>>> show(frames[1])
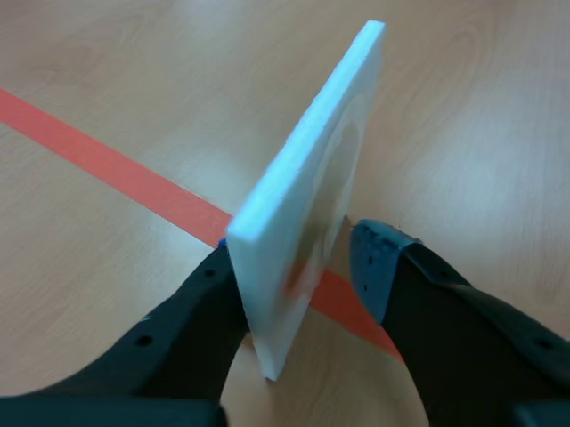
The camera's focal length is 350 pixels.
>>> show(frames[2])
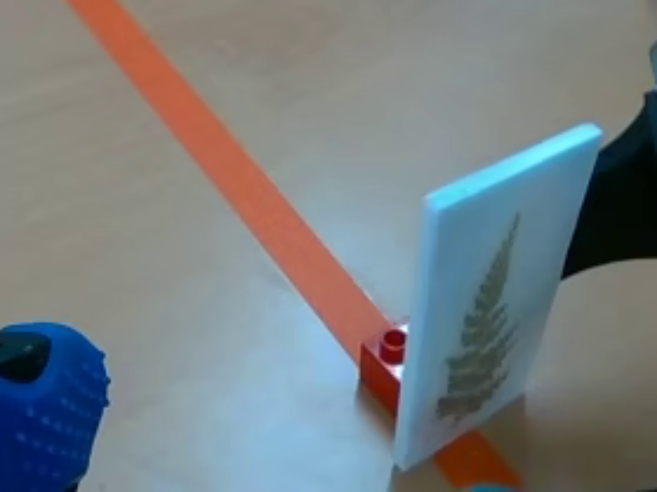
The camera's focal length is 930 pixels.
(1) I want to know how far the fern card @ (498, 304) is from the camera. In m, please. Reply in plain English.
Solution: About 0.241 m.
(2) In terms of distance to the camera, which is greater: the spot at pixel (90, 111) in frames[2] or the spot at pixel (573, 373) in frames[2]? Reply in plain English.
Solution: the spot at pixel (90, 111) in frames[2]
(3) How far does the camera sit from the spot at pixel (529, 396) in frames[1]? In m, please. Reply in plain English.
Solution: Its depth is about 0.067 m.
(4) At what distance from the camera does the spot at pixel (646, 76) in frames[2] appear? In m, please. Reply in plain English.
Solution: 0.395 m.
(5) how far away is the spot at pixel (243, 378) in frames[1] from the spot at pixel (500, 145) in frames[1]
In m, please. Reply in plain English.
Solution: It comes to 0.183 m.
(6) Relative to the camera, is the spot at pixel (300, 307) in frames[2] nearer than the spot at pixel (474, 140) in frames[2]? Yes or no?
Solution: Yes
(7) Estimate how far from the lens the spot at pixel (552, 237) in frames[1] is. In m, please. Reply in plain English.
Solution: The camera is 0.167 m from the spot at pixel (552, 237) in frames[1].
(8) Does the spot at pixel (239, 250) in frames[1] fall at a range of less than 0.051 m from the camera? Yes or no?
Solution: No
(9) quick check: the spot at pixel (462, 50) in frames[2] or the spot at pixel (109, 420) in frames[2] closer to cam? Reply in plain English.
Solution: Going with the spot at pixel (109, 420) in frames[2].
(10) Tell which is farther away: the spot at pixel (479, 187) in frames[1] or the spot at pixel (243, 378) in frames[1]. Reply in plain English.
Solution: The spot at pixel (479, 187) in frames[1] is the farther one.
